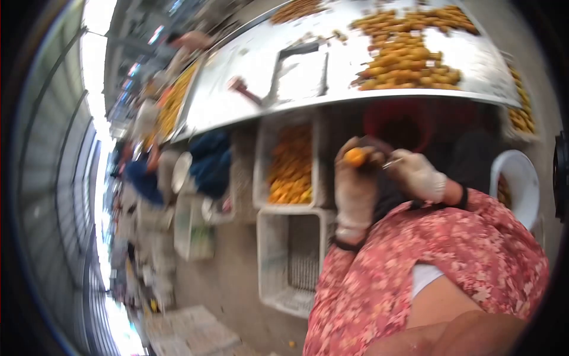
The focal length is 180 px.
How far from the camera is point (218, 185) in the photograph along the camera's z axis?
39.13 inches

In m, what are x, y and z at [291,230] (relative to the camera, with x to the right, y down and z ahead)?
(-0.001, 0.308, 1.023)

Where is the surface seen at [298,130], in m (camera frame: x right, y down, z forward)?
(0.036, -0.267, 1.004)

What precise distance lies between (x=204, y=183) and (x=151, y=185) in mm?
1115

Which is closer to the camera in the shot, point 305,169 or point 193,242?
point 305,169

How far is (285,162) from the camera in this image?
975mm

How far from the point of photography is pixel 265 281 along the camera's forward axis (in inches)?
32.98

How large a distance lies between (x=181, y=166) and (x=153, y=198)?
97.8 centimetres

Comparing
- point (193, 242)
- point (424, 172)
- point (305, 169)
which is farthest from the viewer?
point (193, 242)

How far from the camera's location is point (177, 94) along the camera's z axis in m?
1.481

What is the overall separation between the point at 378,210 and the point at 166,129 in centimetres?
187.5

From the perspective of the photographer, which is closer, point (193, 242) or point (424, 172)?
point (424, 172)

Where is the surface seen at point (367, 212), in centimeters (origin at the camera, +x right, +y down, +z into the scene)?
(14.2, 6.5, 31.7)

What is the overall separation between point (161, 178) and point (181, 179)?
42.4cm

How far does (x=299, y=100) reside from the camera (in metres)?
0.690

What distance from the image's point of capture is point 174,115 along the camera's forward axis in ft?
4.662

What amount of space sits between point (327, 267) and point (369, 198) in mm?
167

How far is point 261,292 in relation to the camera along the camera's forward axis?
799 mm

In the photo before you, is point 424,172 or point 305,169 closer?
point 424,172

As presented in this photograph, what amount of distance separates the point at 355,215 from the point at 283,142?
0.808 m

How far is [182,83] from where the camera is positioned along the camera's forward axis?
4.902 feet

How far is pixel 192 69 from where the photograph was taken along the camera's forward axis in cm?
147.4

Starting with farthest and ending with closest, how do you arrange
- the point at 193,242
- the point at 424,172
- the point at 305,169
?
the point at 193,242, the point at 305,169, the point at 424,172
